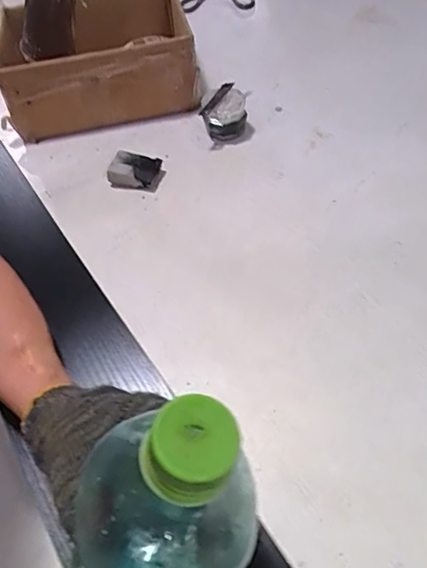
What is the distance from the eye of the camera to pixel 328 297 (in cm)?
57.4

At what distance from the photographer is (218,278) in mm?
636

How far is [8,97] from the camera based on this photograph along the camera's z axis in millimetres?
821

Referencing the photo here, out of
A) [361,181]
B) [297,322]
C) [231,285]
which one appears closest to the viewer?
[297,322]

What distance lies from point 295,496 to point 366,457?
0.254 ft

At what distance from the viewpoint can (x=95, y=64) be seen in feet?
2.73

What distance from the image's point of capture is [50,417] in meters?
0.32

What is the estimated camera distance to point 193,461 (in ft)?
0.51

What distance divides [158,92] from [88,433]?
710mm

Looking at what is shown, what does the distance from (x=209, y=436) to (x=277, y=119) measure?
84.3 centimetres

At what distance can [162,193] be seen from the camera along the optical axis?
0.76 meters

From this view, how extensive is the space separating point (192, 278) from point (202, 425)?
0.48m

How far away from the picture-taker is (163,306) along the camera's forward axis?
1.976 feet

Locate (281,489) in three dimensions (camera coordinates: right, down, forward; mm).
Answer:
(60, 179, 445)

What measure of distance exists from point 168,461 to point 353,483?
0.35 metres

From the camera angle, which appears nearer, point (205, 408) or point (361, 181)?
point (205, 408)

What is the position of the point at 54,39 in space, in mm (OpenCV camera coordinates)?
(-266, -411, 827)

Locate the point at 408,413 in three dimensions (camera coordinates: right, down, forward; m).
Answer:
(0.187, 0.124, 0.485)

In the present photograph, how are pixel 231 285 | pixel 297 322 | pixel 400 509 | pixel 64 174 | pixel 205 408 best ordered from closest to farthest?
pixel 205 408 → pixel 400 509 → pixel 297 322 → pixel 231 285 → pixel 64 174

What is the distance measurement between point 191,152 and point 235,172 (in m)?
0.09

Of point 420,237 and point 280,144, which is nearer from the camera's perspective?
point 420,237

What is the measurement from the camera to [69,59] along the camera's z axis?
0.83m

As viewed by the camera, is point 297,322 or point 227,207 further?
point 227,207
